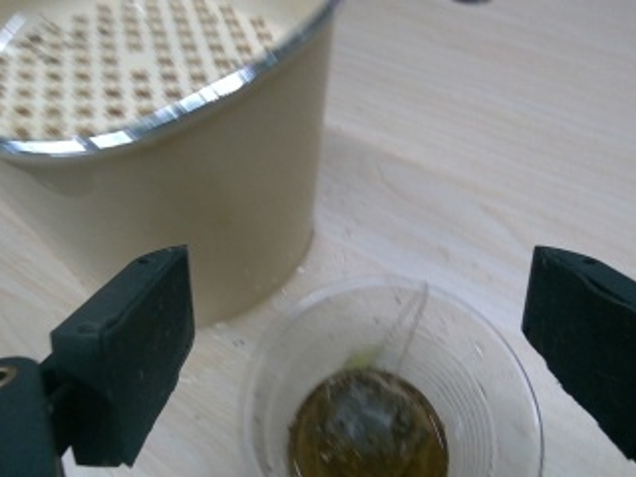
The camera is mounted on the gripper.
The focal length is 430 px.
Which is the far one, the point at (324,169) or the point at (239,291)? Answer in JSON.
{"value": "point at (324,169)"}

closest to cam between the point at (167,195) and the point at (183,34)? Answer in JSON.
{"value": "point at (167,195)"}

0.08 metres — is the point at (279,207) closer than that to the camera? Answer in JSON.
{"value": false}

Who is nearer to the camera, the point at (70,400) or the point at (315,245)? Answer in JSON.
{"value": "point at (70,400)"}

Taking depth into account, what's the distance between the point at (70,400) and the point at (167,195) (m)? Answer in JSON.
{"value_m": 0.077}

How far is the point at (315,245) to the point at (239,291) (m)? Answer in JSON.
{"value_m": 0.058}

